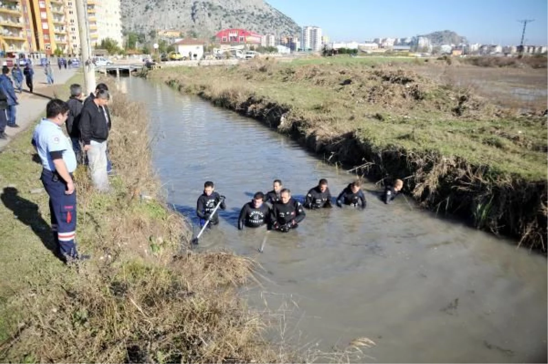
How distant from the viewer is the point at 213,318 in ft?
14.5

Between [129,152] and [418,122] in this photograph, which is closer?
[129,152]

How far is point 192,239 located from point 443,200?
675cm

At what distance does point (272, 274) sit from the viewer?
7.46 m

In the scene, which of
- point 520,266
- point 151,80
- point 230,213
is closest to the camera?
point 520,266

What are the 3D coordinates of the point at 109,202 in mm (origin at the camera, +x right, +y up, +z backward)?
(-3151, -389, -7570)

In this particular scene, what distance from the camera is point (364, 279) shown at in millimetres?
7391

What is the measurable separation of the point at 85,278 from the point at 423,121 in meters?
15.2

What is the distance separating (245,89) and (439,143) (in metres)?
20.6

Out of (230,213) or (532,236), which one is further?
(230,213)

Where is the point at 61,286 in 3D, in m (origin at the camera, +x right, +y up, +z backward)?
(-2.59, -1.28, -4.81)

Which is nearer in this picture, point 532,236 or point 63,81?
point 532,236

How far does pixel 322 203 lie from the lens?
35.2ft

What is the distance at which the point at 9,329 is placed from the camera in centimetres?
409

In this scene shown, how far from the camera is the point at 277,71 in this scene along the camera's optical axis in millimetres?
44375

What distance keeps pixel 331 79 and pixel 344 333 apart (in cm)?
2940

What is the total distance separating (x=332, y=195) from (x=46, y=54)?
3191 inches

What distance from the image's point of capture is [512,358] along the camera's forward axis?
5.59m

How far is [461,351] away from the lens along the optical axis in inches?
223

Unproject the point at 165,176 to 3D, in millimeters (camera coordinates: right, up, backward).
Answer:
(-3694, 194, -13414)

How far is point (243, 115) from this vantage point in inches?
1035

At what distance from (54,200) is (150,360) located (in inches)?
101

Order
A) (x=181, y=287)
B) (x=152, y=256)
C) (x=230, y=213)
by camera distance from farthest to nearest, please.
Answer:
1. (x=230, y=213)
2. (x=152, y=256)
3. (x=181, y=287)
